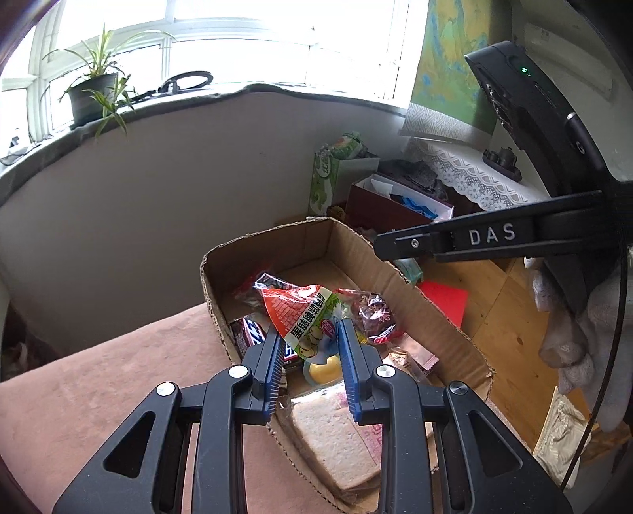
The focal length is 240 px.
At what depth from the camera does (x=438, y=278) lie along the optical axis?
705 mm

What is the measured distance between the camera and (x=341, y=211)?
75.9cm

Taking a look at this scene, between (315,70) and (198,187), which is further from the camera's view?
(315,70)

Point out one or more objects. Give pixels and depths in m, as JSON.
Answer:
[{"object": "red-and-green snack packet", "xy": [302, 316], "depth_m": 0.106}]

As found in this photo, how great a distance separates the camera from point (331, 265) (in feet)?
1.034

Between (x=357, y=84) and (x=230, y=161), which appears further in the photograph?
(x=357, y=84)

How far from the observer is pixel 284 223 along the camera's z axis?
852 millimetres

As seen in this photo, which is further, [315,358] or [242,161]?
[242,161]

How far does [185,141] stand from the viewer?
47.3 centimetres

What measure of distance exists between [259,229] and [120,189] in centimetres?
46.9

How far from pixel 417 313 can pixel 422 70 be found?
0.992 meters

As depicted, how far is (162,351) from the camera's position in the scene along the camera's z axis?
0.203 metres

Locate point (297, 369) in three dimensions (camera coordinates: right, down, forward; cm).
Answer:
(-1.3, 9.5, 20.4)

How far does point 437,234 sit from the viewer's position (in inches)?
3.86

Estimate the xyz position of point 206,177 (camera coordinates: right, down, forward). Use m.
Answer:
(-0.275, -0.224, 0.569)

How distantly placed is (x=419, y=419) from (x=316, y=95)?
764mm

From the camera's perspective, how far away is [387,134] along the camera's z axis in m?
0.855

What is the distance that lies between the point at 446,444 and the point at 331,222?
0.872ft
